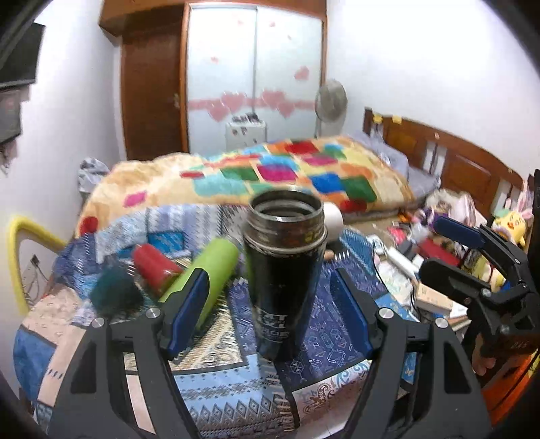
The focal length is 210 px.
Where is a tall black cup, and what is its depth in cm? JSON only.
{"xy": [284, 229], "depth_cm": 12.6}
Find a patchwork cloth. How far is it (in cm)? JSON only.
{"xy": [235, 393], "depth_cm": 17.5}
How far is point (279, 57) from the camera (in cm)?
172.1
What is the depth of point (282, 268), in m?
0.133
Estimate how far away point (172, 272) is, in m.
0.281
